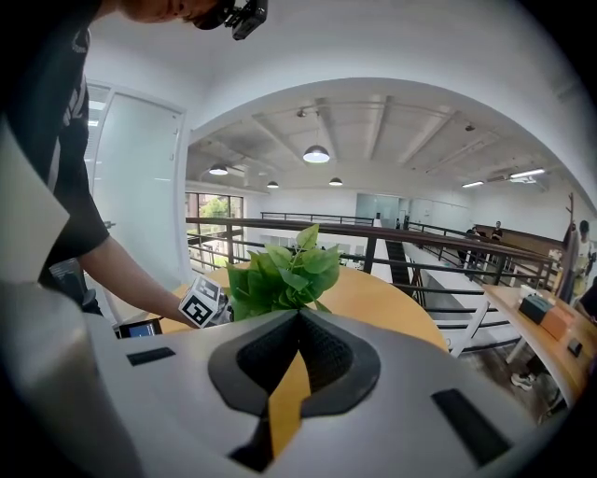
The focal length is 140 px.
Pixel (309, 258) has a depth from the camera of 0.2 metres.
Along the camera's viewing axis, pixel (183, 232) is 1.5 metres out.
Taking depth into account, pixel (261, 231) and pixel (306, 250) are 7.3 metres apart.
The depth of pixel (306, 250) is 0.2 metres.
Taking depth into account, pixel (309, 258) and pixel (183, 232) are 2.0 metres apart.
Straight-line distance, pixel (170, 251) to pixel (359, 155): 6.4 metres.
Looking through the camera, pixel (197, 281) is about 0.3 metres away.
The depth of pixel (170, 251) is 1.4 metres.
